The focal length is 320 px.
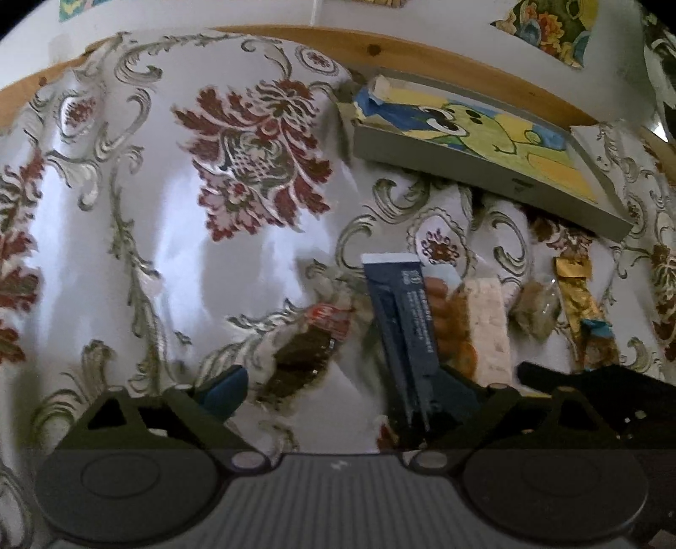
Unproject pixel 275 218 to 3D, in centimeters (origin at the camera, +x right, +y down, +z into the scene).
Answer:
(-5.1, -5.8, 23.4)

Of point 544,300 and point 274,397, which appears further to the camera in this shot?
point 544,300

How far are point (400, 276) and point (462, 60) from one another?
413 millimetres

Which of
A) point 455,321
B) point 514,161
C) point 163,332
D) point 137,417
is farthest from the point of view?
point 514,161

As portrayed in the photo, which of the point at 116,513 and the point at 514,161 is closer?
the point at 116,513

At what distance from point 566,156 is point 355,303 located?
1.501ft

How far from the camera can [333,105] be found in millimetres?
295

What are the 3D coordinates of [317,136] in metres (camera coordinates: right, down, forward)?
(-0.023, -0.152, 0.275)

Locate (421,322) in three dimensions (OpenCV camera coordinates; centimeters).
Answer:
(5.3, 2.0, 20.4)

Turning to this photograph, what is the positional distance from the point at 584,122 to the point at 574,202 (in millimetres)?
379

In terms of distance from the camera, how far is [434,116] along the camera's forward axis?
0.37 m

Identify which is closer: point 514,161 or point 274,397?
point 274,397

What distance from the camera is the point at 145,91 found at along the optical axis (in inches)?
7.35

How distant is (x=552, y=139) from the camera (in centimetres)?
39.1

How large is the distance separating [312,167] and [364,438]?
0.740ft

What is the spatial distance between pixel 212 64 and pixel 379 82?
10.14 inches

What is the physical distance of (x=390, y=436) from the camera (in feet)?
0.58

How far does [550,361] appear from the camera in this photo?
0.24 m

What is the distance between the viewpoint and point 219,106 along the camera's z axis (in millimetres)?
226

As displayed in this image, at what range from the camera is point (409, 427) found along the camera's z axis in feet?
0.58

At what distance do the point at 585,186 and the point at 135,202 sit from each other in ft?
1.75

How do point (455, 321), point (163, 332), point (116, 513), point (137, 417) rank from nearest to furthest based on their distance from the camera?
point (116, 513) < point (137, 417) < point (163, 332) < point (455, 321)

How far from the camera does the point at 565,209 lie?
260 millimetres
